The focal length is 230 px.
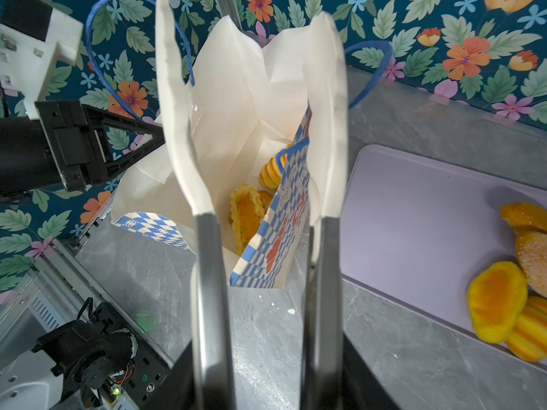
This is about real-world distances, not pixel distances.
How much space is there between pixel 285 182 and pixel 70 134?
0.606 ft

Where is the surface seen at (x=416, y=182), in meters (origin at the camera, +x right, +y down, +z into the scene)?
(0.279, -0.043, 0.458)

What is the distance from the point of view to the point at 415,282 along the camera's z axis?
408 mm

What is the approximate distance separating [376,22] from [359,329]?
570mm

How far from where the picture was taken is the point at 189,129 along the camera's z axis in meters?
0.076

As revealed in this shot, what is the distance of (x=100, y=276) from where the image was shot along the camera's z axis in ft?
1.651

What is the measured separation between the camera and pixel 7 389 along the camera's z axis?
0.863 feet

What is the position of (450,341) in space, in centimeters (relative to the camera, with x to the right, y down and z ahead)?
(28.1, 20.4, 37.9)

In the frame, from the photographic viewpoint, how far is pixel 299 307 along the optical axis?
426 millimetres

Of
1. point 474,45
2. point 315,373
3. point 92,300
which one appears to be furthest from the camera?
point 92,300

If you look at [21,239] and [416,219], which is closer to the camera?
[416,219]

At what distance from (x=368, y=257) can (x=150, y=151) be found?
15.23 inches

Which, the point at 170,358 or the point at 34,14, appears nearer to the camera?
the point at 34,14

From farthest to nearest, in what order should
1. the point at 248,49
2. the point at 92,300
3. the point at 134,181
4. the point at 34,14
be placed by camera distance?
the point at 92,300, the point at 248,49, the point at 134,181, the point at 34,14

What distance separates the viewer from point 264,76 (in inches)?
11.96

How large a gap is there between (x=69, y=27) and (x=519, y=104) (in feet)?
2.333

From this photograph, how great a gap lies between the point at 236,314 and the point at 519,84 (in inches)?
26.24

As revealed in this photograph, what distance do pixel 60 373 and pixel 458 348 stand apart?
0.570m

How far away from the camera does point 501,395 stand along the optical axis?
0.352 metres

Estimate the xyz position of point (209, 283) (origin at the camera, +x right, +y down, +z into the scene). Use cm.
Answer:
(-1.8, 2.0, 6.4)

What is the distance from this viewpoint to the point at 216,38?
27.2cm

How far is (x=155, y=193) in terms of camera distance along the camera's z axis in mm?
274
